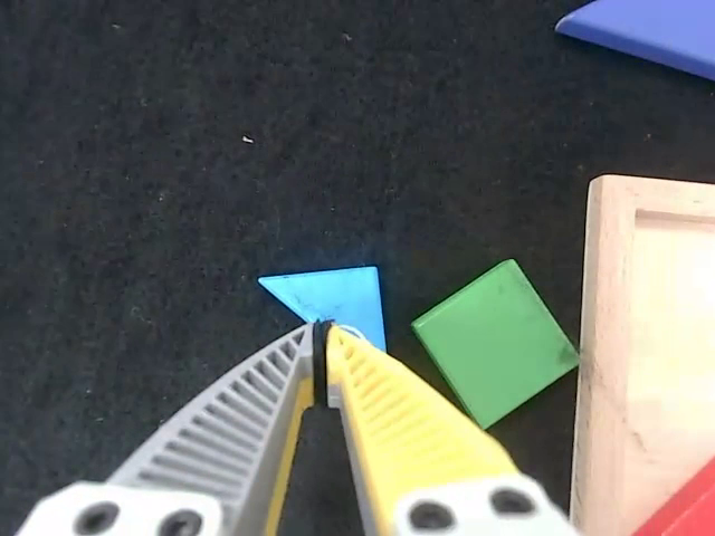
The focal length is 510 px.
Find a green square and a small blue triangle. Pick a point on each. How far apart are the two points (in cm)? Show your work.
Green square: pixel (497, 345), depth ≈ 14.3 cm
Small blue triangle: pixel (343, 296), depth ≈ 14.3 cm
Difference in the image plane ≈ 4.5 cm
Depth difference = 14.3 − 14.3 = 0.0 cm
Total distance = √(difference in the image plane² + depth difference²) = √(4.5² + 0.0²) = 4.5 cm
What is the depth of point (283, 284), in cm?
14.5
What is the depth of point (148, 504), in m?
0.071
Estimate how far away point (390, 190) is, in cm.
15.4
